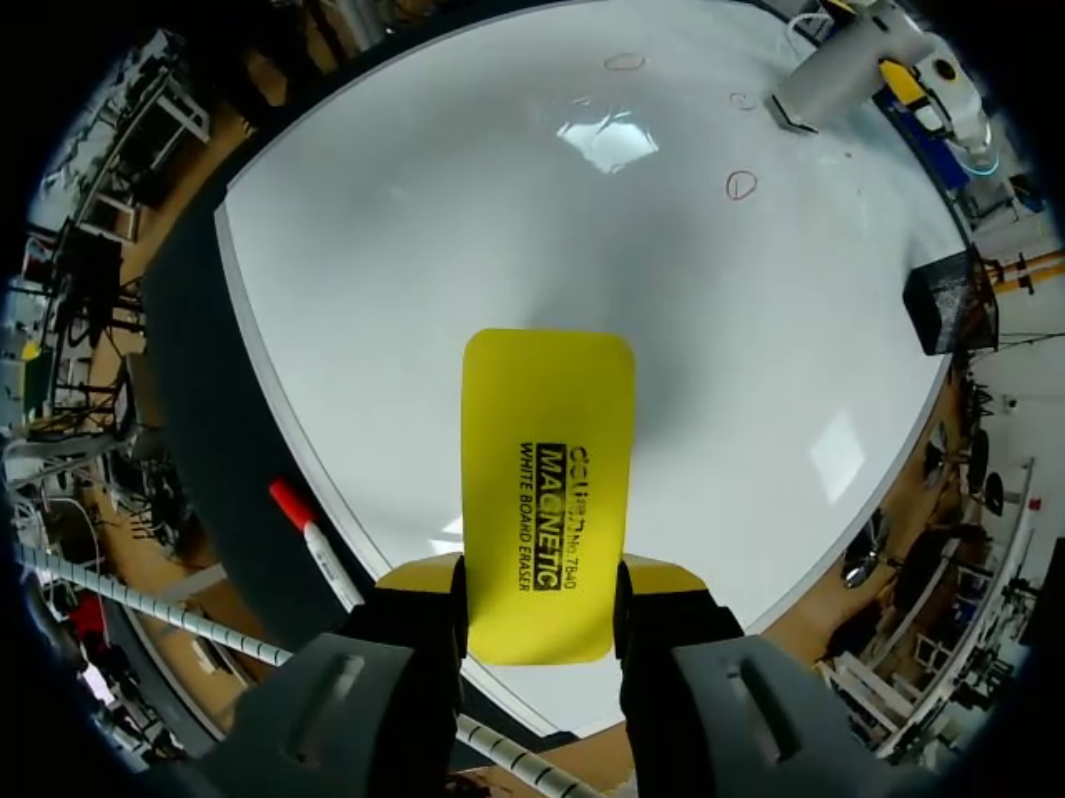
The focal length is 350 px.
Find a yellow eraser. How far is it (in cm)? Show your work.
Location: (549, 394)
Endpoints: (463, 497), (626, 497)
Apparent size = 626 - 463 = 163 px
Actual size ≈ 4.3 cm
Depth = focal length × actual size / apparent size = 350 × 4.3 / 163 = 9.2 cm
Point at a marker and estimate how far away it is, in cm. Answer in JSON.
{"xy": [293, 507], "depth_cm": 18.1}
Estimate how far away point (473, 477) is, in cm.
8.7
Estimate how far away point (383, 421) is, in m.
0.184
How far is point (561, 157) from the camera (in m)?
0.186
